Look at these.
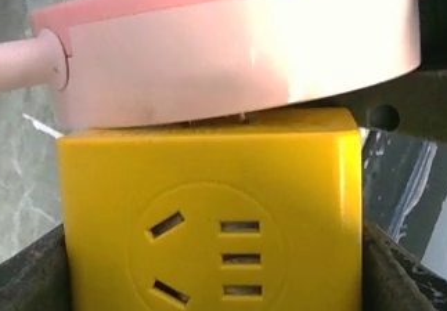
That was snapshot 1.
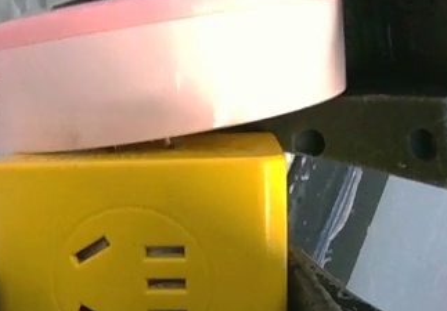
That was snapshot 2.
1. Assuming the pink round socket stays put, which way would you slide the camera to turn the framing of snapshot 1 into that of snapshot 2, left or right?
Right
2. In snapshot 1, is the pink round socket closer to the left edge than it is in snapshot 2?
No
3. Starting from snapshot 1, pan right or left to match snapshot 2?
Right
